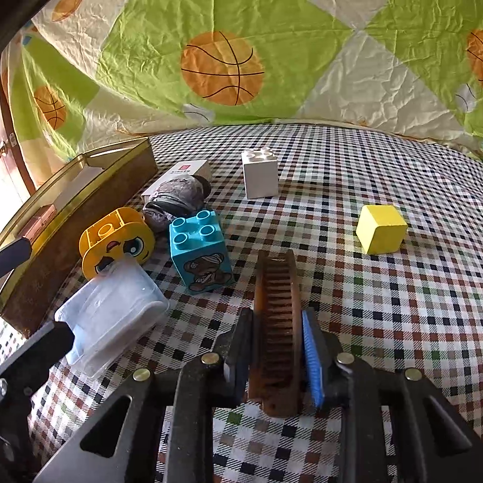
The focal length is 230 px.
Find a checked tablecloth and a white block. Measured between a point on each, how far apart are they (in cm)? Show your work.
Checked tablecloth: at (439, 297), depth: about 13.1 cm
White block: at (259, 174), depth: about 19.7 cm
Offset across the image: about 16.8 cm
Depth offset = 19.7 - 13.1 = 6.6 cm
Total distance = sqrt(offset across the image^2 + depth offset^2) = sqrt(16.8^2 + 6.6^2) = 18.0 cm
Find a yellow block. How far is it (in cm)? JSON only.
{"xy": [118, 242], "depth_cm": 12.9}
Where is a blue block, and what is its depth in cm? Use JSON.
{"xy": [200, 253], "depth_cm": 12.0}
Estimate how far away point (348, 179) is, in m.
0.23
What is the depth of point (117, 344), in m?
0.10
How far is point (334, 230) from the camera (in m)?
0.18
